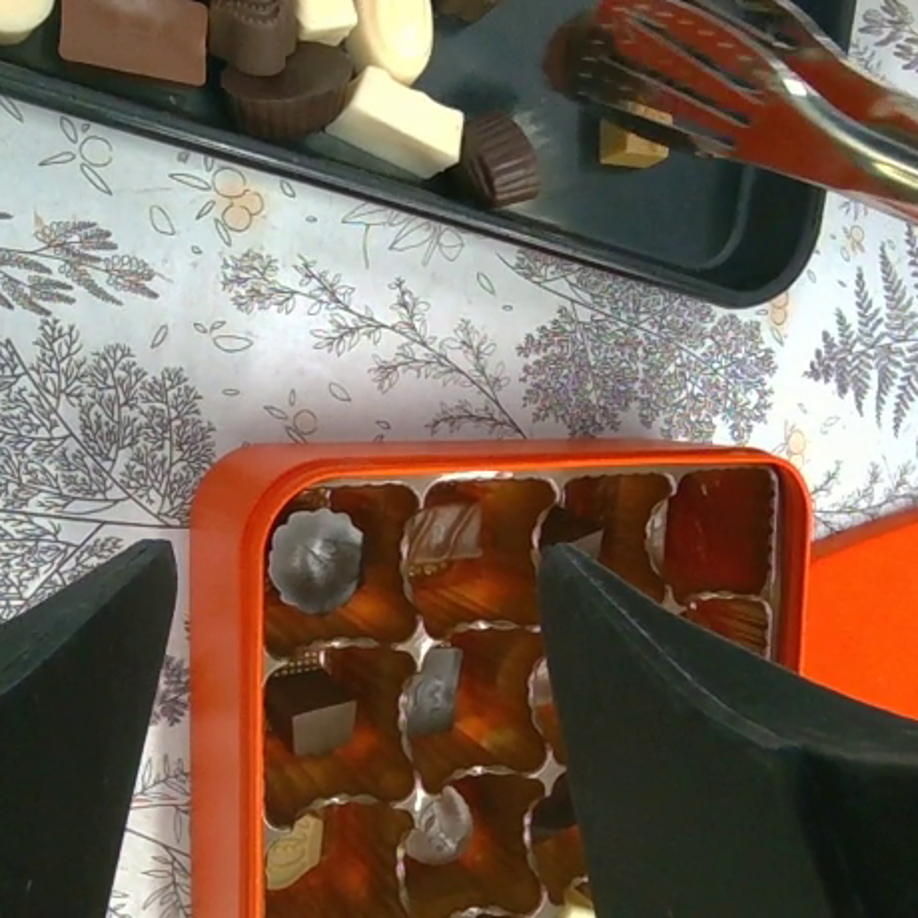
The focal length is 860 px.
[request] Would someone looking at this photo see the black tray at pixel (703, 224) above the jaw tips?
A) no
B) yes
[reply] B
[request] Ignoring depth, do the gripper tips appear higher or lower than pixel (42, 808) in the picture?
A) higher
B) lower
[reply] A
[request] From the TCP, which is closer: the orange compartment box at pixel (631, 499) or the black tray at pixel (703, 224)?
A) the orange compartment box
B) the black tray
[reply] A
